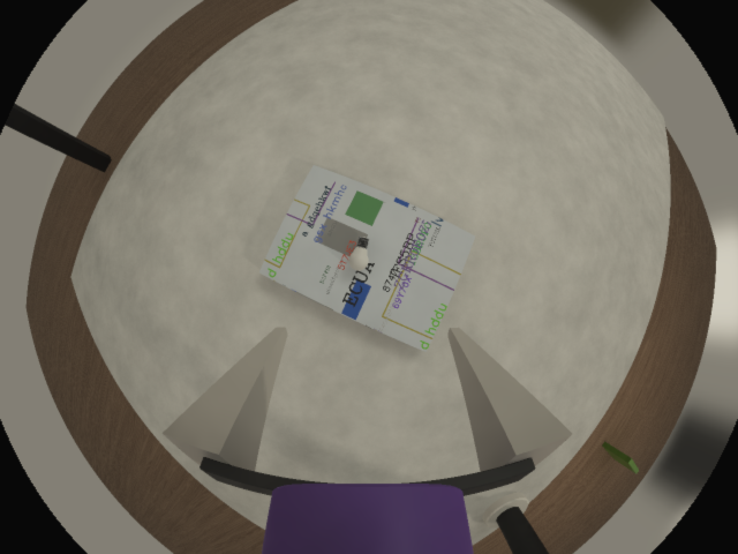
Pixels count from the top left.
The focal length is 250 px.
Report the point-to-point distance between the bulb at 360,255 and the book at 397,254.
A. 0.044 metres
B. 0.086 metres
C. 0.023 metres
A
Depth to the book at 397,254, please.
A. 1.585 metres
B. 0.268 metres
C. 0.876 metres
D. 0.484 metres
B
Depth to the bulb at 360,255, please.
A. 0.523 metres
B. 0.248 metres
B
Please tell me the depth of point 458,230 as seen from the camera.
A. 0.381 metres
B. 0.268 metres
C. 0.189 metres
B
